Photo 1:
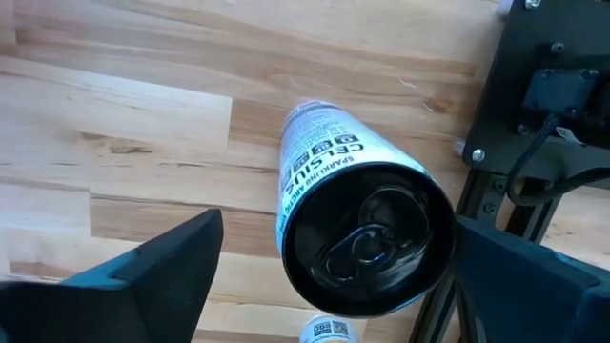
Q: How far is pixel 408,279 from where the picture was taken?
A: 102mm
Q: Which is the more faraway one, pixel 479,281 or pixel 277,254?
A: Pixel 277,254
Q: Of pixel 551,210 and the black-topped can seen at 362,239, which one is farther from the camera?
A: Pixel 551,210
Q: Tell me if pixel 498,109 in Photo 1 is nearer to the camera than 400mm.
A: Yes
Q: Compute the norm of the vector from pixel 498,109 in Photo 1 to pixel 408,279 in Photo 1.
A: 178mm
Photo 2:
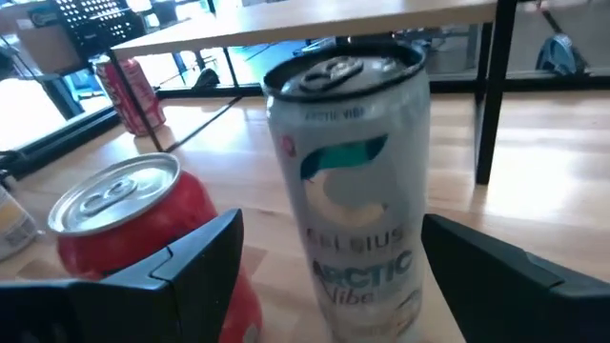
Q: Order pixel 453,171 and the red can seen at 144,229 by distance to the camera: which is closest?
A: The red can seen at 144,229
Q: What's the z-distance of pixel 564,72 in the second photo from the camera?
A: 382mm
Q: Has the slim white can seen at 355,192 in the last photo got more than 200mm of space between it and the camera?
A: No
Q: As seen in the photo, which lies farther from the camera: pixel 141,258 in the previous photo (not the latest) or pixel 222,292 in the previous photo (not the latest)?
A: Pixel 222,292 in the previous photo (not the latest)
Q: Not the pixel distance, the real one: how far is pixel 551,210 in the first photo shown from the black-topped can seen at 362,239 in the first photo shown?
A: 251mm
